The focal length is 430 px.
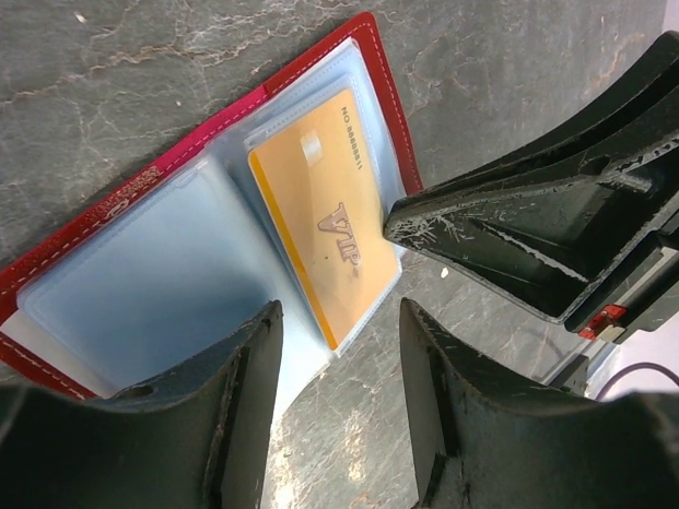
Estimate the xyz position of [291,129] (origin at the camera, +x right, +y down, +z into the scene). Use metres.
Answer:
(-0.016, -0.041, 0.141)

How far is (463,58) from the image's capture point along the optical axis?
222 mm

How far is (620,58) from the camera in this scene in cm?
41.4

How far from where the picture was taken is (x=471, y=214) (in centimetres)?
16.7

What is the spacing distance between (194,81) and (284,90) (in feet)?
0.095

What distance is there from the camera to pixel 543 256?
16.2 cm

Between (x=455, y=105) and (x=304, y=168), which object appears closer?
(x=304, y=168)

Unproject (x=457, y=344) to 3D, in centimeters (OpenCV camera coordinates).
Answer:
(2.8, 2.2, 10.3)

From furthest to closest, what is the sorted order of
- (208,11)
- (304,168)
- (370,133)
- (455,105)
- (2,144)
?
(455,105) > (370,133) > (304,168) > (208,11) > (2,144)

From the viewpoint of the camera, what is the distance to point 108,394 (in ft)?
0.391

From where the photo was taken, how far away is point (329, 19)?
0.157 m

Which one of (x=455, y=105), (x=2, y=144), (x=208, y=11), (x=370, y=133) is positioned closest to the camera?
(x=2, y=144)

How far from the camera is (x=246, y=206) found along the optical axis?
0.138 meters

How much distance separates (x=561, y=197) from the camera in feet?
0.507

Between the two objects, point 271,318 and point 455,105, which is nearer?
point 271,318

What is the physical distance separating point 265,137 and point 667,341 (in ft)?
2.337

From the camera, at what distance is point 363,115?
0.166 meters

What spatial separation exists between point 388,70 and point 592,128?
8.2 cm

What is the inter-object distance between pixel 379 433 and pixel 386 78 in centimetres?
17.6

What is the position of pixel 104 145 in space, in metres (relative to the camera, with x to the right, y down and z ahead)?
(-0.062, -0.029, 0.113)

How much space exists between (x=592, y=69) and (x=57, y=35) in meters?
0.399

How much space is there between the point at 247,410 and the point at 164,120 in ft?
0.273

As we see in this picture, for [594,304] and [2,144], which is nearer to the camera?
[2,144]
